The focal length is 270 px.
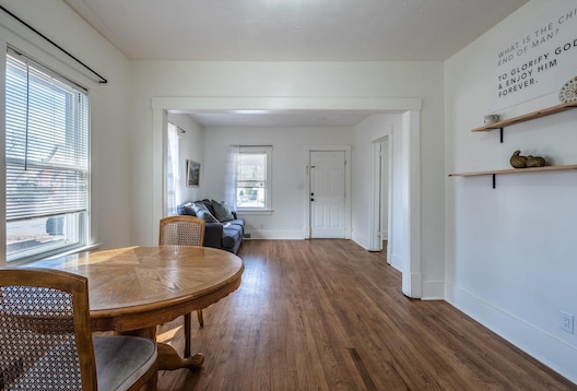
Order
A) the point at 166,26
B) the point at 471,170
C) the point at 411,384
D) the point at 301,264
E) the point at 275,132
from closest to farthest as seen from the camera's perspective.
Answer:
the point at 411,384 → the point at 166,26 → the point at 471,170 → the point at 301,264 → the point at 275,132

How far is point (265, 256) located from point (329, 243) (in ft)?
5.37

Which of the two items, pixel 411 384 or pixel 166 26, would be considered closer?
pixel 411 384

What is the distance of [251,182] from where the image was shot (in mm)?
6011

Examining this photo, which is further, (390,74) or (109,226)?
(390,74)

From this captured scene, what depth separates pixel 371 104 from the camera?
290cm

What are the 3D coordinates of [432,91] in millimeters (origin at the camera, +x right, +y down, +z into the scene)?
(1512, -1110, 2979)

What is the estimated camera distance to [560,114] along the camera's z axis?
185 centimetres

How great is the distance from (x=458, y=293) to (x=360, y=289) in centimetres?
94

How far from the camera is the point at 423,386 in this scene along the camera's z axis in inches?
65.9

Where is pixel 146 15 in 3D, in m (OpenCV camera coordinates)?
(-1.10, -1.39, 2.05)

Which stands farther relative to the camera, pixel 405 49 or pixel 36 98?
pixel 405 49

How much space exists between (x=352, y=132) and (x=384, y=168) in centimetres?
143

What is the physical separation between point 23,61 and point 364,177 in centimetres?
484

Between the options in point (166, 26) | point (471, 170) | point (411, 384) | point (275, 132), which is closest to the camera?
point (411, 384)

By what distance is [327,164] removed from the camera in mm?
6027

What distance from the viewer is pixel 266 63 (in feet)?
9.27

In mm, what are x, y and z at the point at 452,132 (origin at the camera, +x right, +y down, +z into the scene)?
(1661, -642, 2874)

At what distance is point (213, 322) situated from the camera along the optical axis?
2348mm

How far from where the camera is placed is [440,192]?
2.99m

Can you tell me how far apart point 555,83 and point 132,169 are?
3.51 meters

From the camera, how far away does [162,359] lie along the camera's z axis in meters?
1.60

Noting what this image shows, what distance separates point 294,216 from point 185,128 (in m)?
2.87
